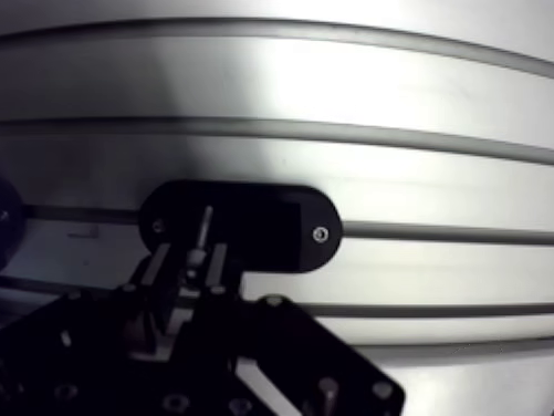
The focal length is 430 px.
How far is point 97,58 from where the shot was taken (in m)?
0.194

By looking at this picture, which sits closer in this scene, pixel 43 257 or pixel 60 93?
pixel 60 93

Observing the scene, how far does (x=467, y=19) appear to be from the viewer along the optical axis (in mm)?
186

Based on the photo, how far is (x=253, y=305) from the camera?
0.131 metres

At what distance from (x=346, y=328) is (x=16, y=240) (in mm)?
204

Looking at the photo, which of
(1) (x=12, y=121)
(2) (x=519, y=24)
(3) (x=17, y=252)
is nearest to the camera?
(2) (x=519, y=24)

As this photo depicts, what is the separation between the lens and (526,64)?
0.198m

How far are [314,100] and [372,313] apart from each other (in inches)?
5.00

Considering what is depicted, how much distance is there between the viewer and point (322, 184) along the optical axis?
214mm

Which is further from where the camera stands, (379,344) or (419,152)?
(379,344)

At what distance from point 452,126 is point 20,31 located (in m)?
0.238

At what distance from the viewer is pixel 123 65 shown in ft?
0.640

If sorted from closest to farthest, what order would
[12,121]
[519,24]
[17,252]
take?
1. [519,24]
2. [12,121]
3. [17,252]

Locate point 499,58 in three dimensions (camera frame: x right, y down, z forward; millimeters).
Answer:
(121, -82, 198)

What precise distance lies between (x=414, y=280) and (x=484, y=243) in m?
0.048

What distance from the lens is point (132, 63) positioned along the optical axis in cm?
19.5

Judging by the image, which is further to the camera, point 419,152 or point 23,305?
point 23,305

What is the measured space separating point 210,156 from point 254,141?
0.077 ft

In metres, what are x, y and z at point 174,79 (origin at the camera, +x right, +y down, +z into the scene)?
(-0.050, -0.064, 0.198)

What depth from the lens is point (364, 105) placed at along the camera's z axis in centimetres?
20.1

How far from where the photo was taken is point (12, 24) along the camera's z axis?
0.185 m

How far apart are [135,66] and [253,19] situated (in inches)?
2.48

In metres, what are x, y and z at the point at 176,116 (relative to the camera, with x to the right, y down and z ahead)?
(-0.050, -0.045, 0.204)
